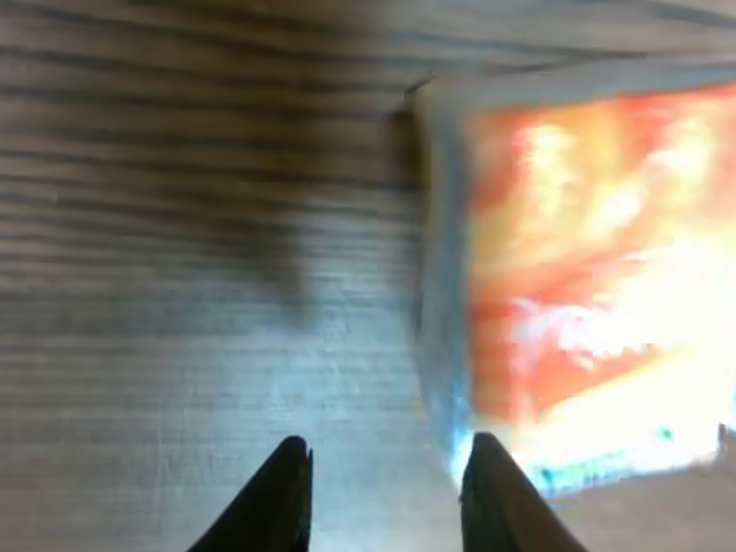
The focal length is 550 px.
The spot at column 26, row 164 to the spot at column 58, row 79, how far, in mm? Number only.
16
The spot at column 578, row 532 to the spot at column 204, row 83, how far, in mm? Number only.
147
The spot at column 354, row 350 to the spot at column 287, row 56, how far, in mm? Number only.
59
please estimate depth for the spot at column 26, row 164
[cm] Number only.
9.4
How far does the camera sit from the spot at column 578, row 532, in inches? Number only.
5.9
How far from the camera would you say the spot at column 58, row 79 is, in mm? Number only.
88
